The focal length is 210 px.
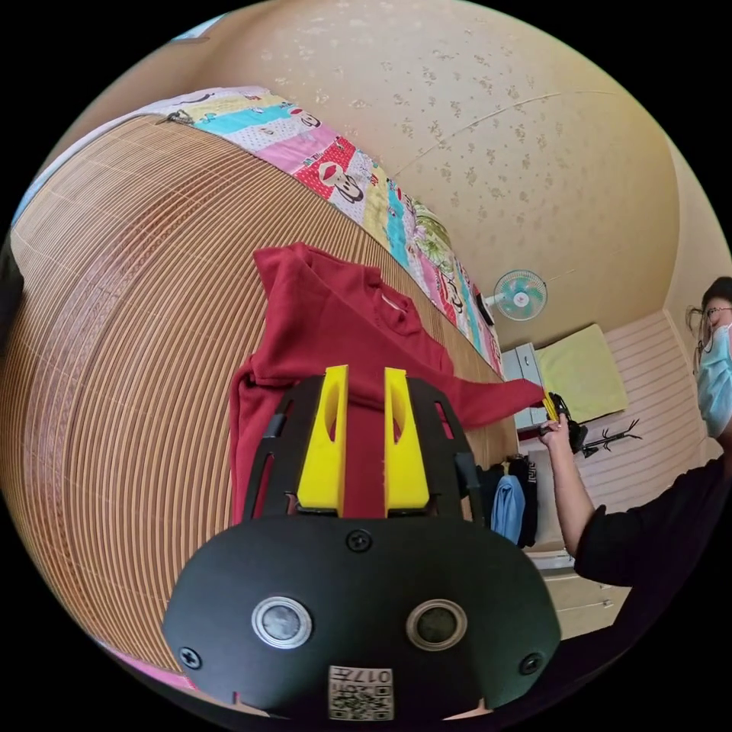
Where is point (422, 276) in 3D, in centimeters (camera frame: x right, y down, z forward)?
(19.8, -37.2, 75.5)

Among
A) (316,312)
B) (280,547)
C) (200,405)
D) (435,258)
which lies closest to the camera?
(280,547)

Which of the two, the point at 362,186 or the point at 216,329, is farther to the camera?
the point at 362,186

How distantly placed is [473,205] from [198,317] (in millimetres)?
1477

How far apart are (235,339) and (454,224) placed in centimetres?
144.6

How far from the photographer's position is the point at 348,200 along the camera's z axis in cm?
51.1

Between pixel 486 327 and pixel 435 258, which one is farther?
pixel 486 327

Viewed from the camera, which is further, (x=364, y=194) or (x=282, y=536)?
(x=364, y=194)

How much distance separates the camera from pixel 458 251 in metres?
1.271

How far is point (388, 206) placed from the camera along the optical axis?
28.75 inches

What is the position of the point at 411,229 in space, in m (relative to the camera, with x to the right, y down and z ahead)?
(0.191, -0.676, 0.866)

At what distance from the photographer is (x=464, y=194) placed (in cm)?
92.0

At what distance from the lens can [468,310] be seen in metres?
1.078

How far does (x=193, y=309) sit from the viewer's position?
187 mm

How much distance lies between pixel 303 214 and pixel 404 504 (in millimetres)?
494

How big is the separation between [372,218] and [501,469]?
97.1cm

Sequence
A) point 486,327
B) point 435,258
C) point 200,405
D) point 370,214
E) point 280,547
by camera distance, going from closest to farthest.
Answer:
point 280,547
point 200,405
point 370,214
point 435,258
point 486,327

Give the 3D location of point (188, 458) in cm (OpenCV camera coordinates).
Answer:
(-17.6, 8.1, 15.4)

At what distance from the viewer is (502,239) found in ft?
3.653

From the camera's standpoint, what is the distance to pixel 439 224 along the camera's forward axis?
97.4 cm

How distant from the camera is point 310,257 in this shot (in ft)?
1.016

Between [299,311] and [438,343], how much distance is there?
0.430 m

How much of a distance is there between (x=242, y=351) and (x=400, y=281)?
476 mm
